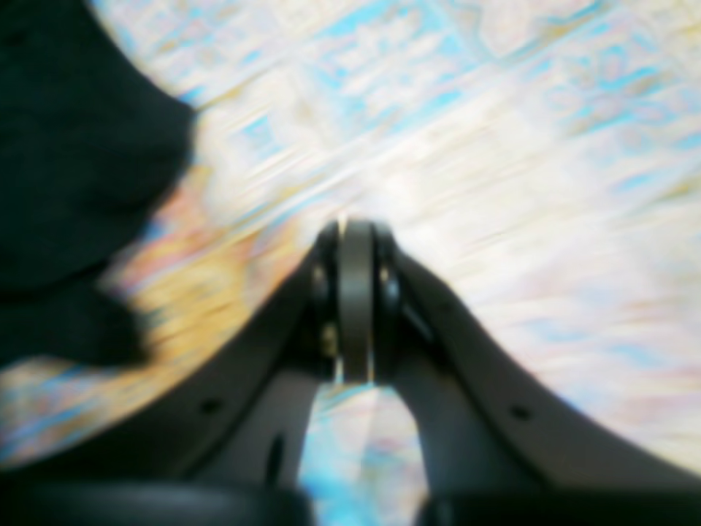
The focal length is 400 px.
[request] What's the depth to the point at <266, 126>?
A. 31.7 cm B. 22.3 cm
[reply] B. 22.3 cm
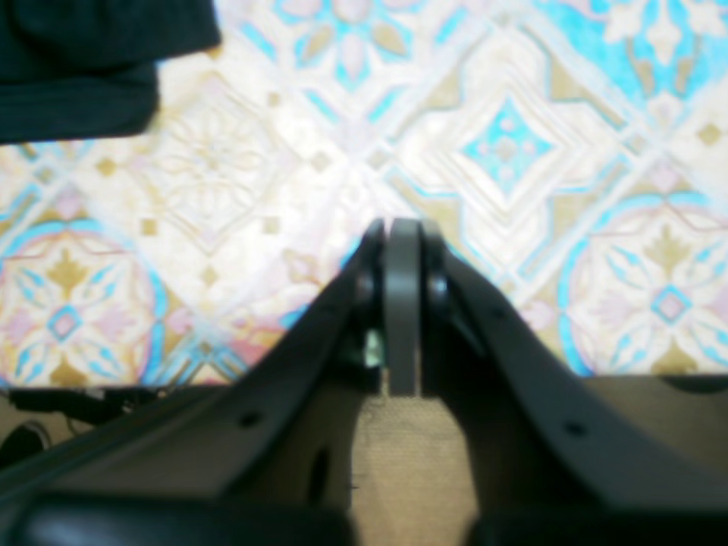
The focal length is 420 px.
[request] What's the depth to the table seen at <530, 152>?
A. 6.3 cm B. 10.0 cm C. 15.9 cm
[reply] C. 15.9 cm
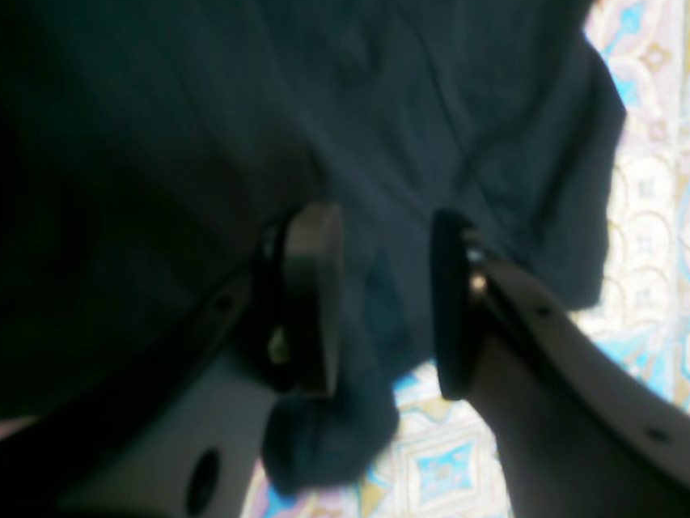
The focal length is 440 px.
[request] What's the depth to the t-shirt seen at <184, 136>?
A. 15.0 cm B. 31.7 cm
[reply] A. 15.0 cm
